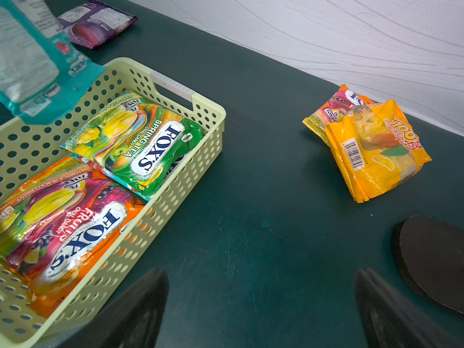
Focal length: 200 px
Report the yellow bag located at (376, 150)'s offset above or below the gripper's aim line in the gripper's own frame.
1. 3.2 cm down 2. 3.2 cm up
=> 1. 3.2 cm down
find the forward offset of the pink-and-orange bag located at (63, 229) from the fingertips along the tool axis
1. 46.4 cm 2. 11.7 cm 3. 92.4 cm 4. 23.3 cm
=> 2. 11.7 cm
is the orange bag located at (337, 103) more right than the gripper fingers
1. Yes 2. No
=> 1. Yes
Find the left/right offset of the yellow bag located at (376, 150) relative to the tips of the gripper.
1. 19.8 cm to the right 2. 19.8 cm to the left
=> 1. 19.8 cm to the right
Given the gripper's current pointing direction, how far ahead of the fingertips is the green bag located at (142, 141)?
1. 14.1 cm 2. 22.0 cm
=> 2. 22.0 cm
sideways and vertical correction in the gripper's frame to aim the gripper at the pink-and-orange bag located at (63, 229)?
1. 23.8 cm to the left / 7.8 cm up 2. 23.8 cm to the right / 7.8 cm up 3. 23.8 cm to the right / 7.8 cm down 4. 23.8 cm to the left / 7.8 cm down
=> 4. 23.8 cm to the left / 7.8 cm down
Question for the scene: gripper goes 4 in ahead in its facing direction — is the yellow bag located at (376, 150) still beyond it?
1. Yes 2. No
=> 1. Yes
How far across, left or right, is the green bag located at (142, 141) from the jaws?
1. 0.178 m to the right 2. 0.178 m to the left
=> 2. 0.178 m to the left
